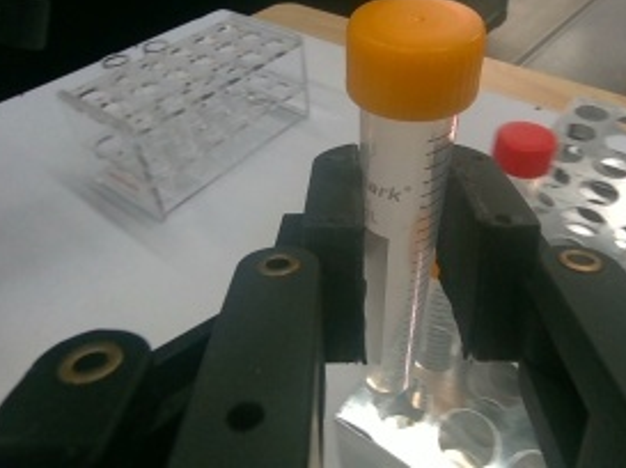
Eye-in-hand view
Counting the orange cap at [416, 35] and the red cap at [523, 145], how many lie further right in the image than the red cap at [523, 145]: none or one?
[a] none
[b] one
[a]
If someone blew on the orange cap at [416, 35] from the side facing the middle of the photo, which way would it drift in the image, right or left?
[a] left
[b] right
[b]
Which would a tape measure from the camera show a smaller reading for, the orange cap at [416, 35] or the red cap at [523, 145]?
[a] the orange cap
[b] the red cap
[a]
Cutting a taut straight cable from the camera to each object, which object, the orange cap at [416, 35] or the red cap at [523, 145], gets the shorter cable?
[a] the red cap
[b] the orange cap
[b]
